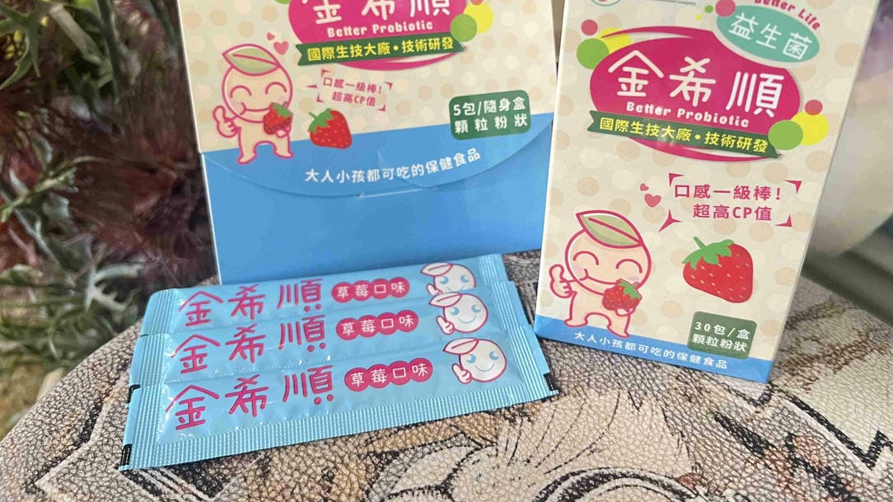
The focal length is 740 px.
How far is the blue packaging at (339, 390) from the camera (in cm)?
20.7
